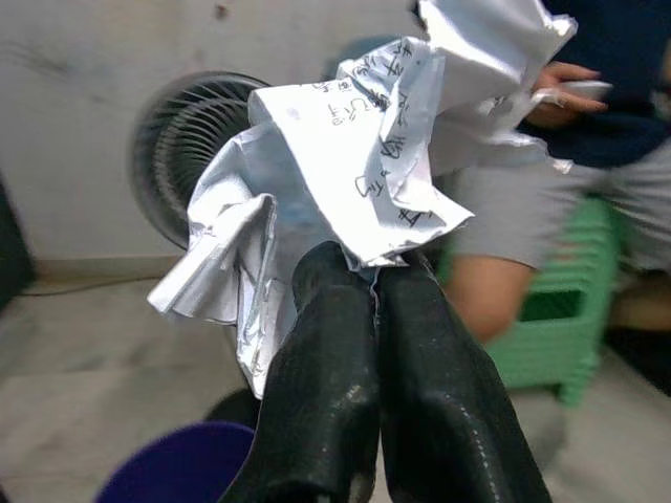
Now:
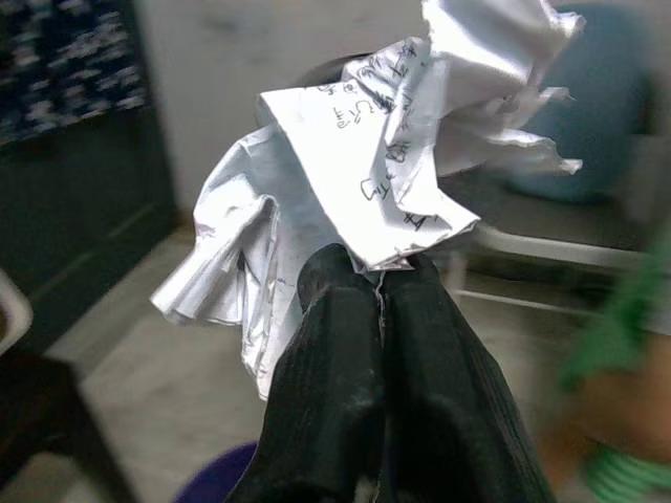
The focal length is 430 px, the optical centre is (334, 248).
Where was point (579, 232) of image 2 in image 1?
hidden
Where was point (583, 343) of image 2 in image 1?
hidden
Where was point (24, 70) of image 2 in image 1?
out of view
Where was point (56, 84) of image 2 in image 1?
out of view
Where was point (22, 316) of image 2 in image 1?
out of view
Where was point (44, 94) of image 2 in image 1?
out of view
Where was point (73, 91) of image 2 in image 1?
out of view
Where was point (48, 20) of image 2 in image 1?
out of view
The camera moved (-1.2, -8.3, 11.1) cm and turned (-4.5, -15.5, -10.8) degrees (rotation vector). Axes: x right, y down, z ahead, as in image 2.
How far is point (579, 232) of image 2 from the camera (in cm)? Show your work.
In image 1: hidden, so can't triangulate
Depth ≈ 88.6 cm
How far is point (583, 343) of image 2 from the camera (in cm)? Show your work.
In image 1: hidden, so can't triangulate
Depth ≈ 94.1 cm
